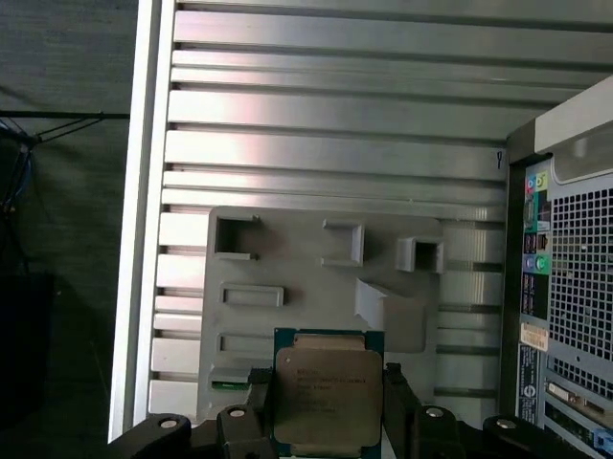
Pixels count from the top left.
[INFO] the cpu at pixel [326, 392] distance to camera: 15 centimetres
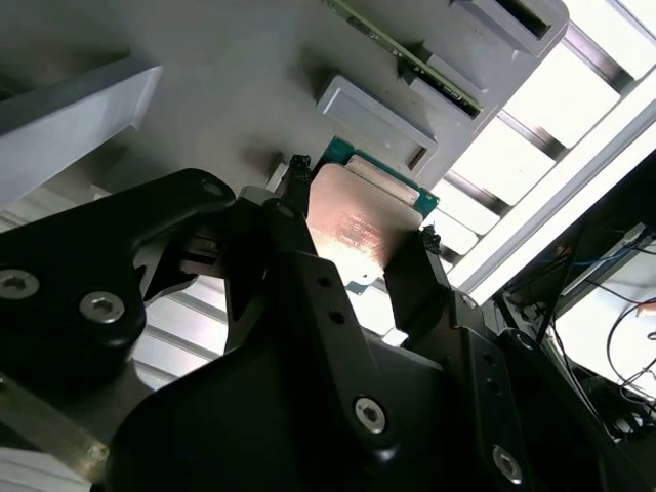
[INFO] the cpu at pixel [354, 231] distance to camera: 15 centimetres
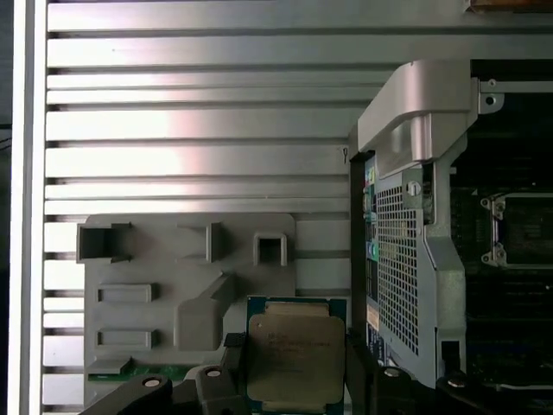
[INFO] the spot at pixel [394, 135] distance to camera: 24 centimetres
